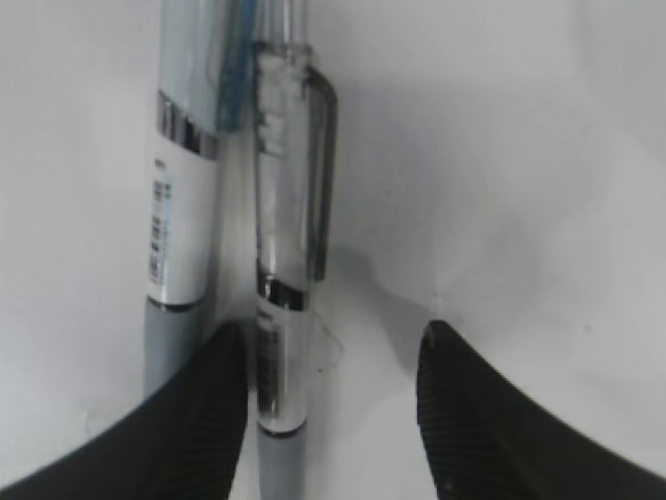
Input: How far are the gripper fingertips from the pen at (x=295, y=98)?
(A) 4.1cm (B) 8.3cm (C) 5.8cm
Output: (C)
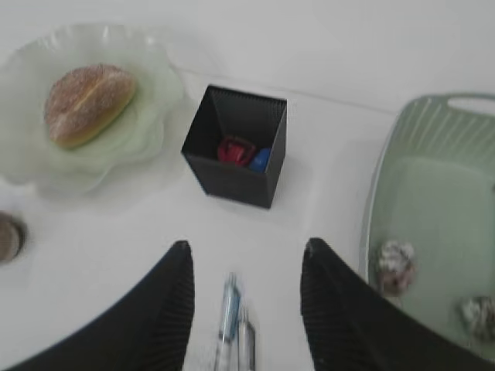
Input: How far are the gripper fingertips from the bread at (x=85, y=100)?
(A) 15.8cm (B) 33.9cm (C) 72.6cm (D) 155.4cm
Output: (B)
